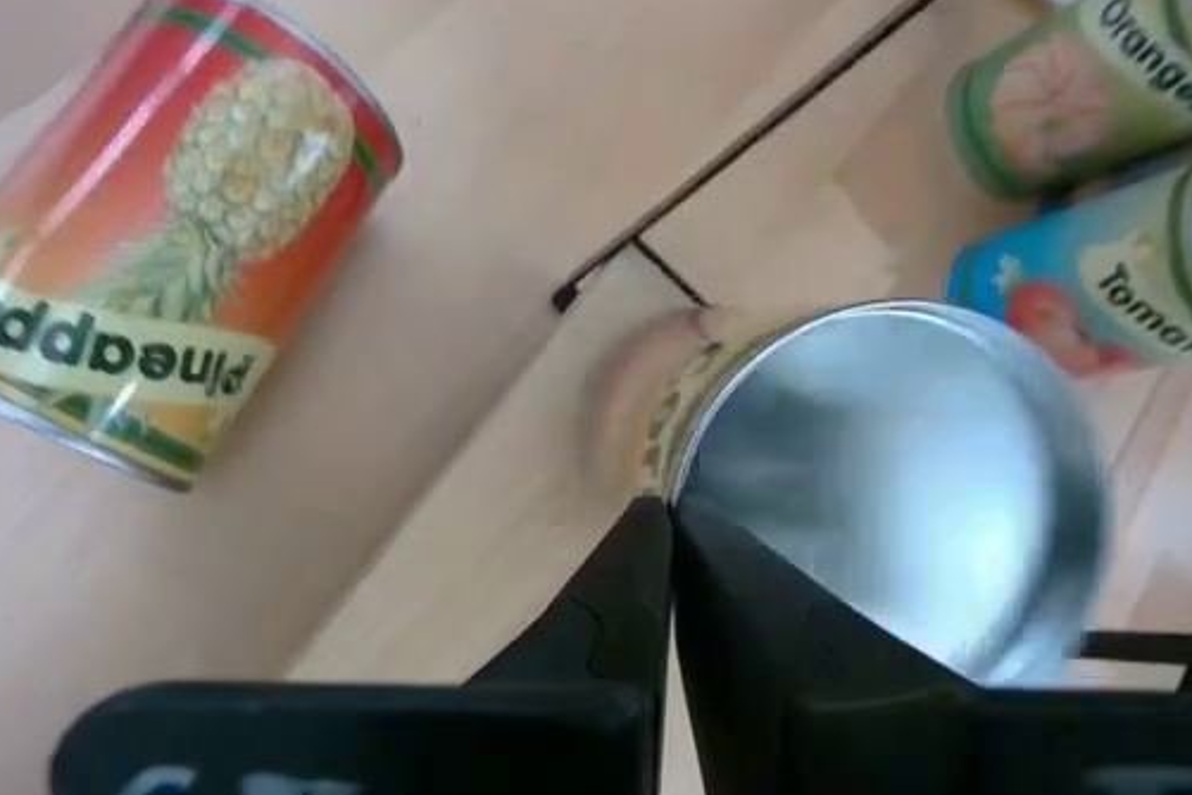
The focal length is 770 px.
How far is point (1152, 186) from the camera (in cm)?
25.2
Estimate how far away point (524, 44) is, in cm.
25.9
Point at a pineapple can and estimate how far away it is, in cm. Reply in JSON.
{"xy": [136, 265], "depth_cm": 15.0}
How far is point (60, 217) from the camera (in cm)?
14.8
